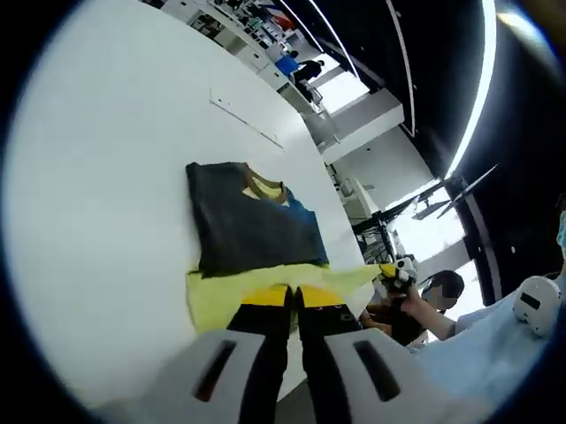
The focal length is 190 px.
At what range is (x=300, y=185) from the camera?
558mm

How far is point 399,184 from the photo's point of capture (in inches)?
174.34

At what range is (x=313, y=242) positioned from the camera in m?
0.42

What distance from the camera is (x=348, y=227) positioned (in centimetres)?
80.1

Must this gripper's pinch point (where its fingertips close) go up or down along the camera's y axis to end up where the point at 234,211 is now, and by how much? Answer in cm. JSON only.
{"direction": "up", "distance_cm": 4.4}

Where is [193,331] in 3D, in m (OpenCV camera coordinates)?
(-0.100, 0.126, 0.138)

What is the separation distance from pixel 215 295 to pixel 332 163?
5.52 m

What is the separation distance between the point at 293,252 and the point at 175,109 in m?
0.34

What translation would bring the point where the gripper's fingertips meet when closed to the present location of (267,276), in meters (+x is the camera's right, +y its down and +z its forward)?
(-0.034, 0.053, 0.142)

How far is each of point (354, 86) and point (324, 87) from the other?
1.01 metres

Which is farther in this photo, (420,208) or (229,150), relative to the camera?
(420,208)

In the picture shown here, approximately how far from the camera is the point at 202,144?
0.918 feet

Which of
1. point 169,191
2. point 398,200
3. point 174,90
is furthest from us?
point 398,200

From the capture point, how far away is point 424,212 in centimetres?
148.9

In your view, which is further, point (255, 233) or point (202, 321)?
point (255, 233)

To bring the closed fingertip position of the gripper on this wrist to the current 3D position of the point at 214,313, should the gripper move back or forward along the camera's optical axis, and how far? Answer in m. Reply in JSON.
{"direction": "forward", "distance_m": 0.045}

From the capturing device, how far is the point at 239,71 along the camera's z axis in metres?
0.62

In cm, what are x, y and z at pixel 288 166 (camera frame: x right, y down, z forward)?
(-0.9, -12.3, 55.5)

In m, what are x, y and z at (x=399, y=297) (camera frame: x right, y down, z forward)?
(0.297, 0.249, 0.409)

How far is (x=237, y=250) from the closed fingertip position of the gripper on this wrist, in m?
0.12

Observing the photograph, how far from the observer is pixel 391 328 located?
26.63 inches

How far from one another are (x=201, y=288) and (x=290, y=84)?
8.926 feet

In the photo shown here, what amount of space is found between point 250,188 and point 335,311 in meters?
0.28

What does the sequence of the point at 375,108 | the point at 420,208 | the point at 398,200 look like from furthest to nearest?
1. the point at 398,200
2. the point at 375,108
3. the point at 420,208

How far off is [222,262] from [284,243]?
0.14m

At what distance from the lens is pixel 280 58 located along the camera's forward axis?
6.665 feet

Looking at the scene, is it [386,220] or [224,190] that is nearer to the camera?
[224,190]
